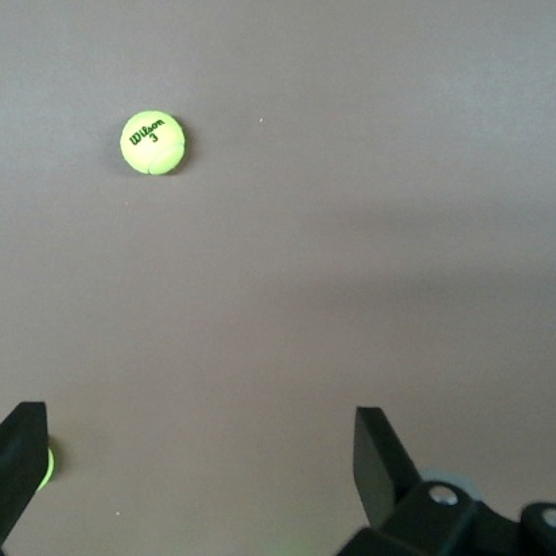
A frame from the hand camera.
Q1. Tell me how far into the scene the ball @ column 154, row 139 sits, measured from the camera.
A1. 54.1 centimetres.

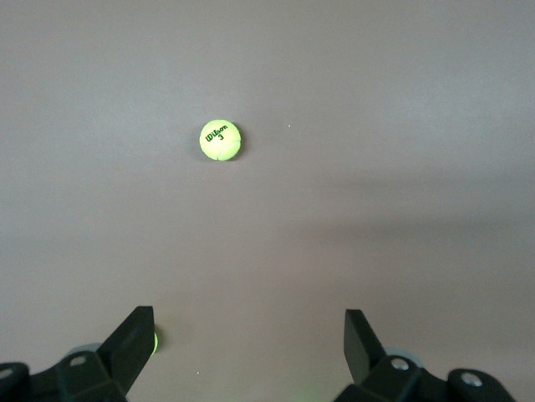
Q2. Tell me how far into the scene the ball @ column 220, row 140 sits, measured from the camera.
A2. 52.5 centimetres.

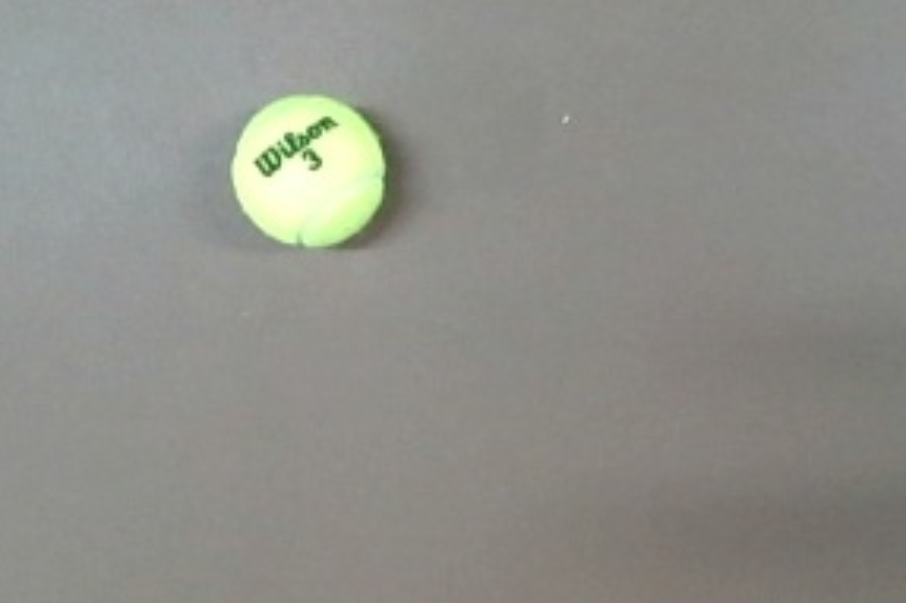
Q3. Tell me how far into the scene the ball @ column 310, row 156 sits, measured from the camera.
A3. 53.3 centimetres.

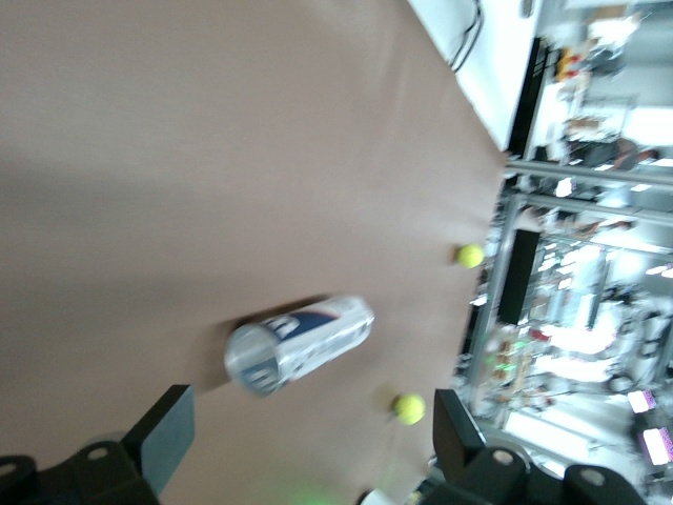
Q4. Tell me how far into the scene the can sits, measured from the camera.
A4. 41.9 centimetres.

